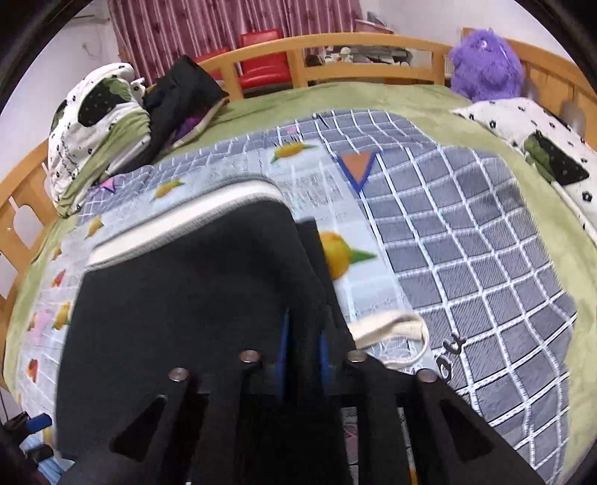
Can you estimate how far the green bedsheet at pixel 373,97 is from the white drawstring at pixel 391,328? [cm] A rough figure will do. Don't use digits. Seventy-seven centimetres.
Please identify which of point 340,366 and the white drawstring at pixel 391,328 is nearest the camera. Point 340,366.
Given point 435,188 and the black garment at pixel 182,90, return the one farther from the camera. The black garment at pixel 182,90.
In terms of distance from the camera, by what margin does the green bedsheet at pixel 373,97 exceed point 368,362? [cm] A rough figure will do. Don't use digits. Fifty-five centimetres.
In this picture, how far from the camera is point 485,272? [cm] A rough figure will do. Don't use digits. Eighteen centimetres.
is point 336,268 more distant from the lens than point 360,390 Yes.
